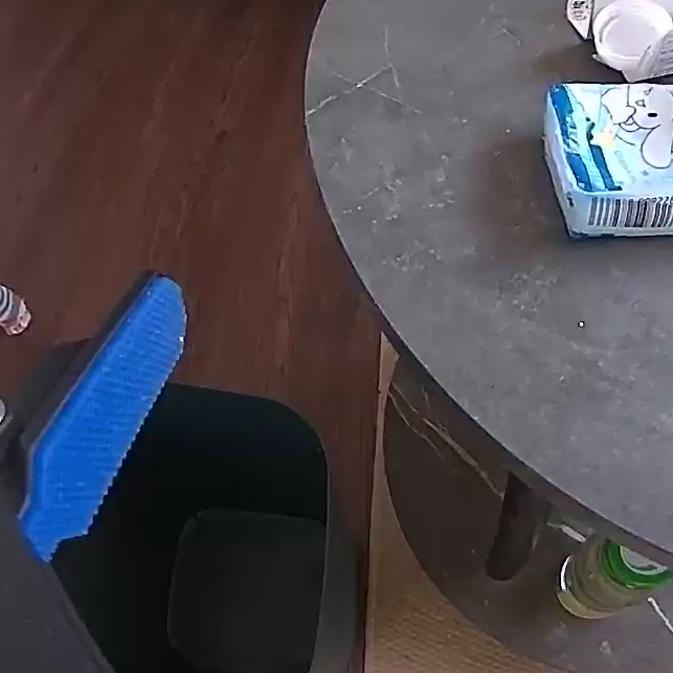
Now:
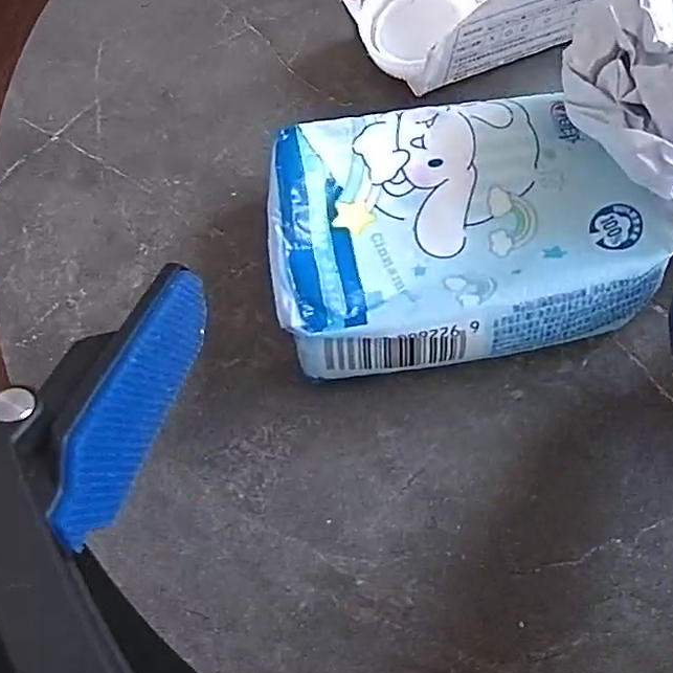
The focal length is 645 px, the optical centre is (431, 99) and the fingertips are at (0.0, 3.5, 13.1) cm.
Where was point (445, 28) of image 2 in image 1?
[654, 38]
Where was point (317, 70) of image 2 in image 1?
[557, 62]
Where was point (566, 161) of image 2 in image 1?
out of view
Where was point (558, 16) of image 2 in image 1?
out of view
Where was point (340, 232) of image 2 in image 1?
[595, 147]
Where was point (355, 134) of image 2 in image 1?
[601, 93]
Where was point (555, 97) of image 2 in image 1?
out of view
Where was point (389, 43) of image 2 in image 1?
[614, 46]
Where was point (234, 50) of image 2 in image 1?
[494, 45]
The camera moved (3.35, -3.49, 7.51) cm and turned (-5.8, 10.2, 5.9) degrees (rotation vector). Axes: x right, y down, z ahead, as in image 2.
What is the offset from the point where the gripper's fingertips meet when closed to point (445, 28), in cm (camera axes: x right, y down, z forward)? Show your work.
Same point in image 1: (654, 38)
Lens distortion: too large to triangulate
Depth by eye ≈ 16.7 cm
Right of the camera = (x - centre x) · depth / focal length = (445 - 431) · 16.7 / 645 = 0.4 cm
Down from the camera = (y - centre y) · depth / focal length = (28 - 99) · 16.7 / 645 = -1.8 cm
From the fingertips = (right, down, depth) - fingertips = (0.4, -1.8, 16.7) - (0.0, 3.5, 13.1) = (0.4, -5.3, 3.6) cm
Is that point where the fingertips would close? no
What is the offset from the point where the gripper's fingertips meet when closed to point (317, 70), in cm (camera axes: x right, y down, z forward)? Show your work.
Same point in image 1: (557, 62)
Lens distortion: small
Corrected for the turn = (557, 62) rotated by (5.8, -10.2, -5.9) degrees = (434, -10)
Parallax in x = 434 - 317 = 117 px
Pixels from centre = 434 - 431 = 3 px
Depth = (focal length · move right - pixels from centre · move ahead) / parallax = (645 · 3.35 - 3 · 7.51) / 117 = (2160.75 - 22.53) / 117 = 2138.22 / 117 = 18.3 cm
Right of the camera = (x - centre x) · depth / focal length = (317 - 431) · 18.3 / 645 = -3.2 cm
Down from the camera = (y - centre y) · depth / focal length = (70 - 99) · 18.3 / 645 = -0.8 cm
From the fingertips = (right, down, depth) - fingertips = (-3.2, -0.8, 18.3) - (0.0, 3.5, 13.1) = (-3.2, -4.3, 5.2) cm
Is that point where the fingertips would close? no
